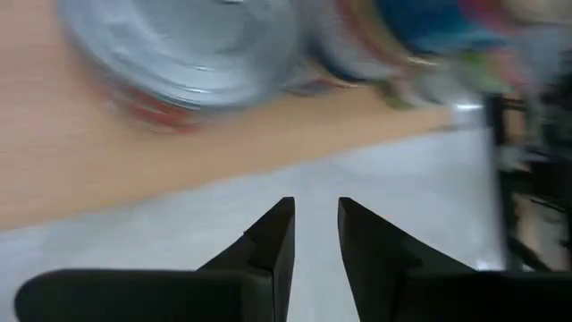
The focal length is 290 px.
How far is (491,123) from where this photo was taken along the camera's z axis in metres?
0.656

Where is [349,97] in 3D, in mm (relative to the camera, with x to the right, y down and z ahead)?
(46, -49, 215)

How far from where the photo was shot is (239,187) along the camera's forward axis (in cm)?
32.4

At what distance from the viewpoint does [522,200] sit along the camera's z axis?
66.3 centimetres

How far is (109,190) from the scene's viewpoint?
0.435ft

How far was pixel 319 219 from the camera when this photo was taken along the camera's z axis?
38.2cm

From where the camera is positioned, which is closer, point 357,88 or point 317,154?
point 317,154

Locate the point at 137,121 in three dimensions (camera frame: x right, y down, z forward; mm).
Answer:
(-73, -21, 139)

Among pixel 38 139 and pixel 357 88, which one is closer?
pixel 38 139

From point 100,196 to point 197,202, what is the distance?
17.0 cm

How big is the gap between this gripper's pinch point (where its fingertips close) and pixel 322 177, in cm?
28.0

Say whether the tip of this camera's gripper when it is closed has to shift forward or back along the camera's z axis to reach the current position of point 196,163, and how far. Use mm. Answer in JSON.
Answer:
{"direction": "forward", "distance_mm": 45}

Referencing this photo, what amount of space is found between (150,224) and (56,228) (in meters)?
0.071

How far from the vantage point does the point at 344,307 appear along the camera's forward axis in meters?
0.397

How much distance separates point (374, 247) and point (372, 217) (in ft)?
0.047

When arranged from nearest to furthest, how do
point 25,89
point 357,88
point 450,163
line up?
1. point 25,89
2. point 357,88
3. point 450,163

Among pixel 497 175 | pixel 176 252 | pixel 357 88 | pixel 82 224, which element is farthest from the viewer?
pixel 497 175

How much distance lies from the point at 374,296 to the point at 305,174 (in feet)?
0.985

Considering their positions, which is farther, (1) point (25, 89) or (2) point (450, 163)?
(2) point (450, 163)

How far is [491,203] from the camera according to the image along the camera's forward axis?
0.637 metres

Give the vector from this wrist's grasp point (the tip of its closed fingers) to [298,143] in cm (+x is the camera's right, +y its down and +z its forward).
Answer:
(-0.4, -3.2, 8.0)

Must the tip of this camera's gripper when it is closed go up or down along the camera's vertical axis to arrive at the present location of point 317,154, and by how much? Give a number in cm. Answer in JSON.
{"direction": "up", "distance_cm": 2.6}

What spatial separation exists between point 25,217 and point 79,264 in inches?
6.23

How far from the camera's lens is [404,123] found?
0.250m

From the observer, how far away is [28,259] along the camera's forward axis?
0.227 metres

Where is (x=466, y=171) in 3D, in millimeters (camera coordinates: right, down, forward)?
(362, 15, 586)

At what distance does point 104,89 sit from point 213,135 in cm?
5.5
